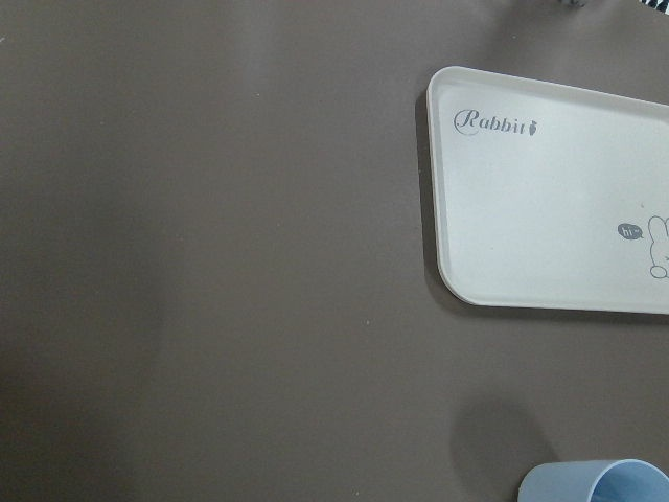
Q1. Find the distance between the spot at pixel <560, 396> and the camera. Reply in plain English.
A1. Close to 38.5 cm.

Q2. is the camera less than 15 cm away from the spot at pixel <359, 349>
(yes/no)
A2. no

Q3. Length of the straight line joining the spot at pixel <359, 349> and the spot at pixel <108, 356>? Reply in plain English.
A3. Approximately 16.9 cm.

Q4. farther from camera: the spot at pixel <146, 100> than the spot at pixel <108, 356>? (yes/no)
A4. yes

Q5. Estimate depth: the spot at pixel <291, 113>. Reply in plain English.
A5. Maybe 39.9 cm.

Q6. How far back from the lens is the spot at pixel <558, 405>? Reply in plain English.
A6. I'd estimate 38.2 cm.

Q7. Looking at this photo, what's the depth of the spot at pixel <241, 438>? Reply in plain English.
A7. About 31.8 cm.

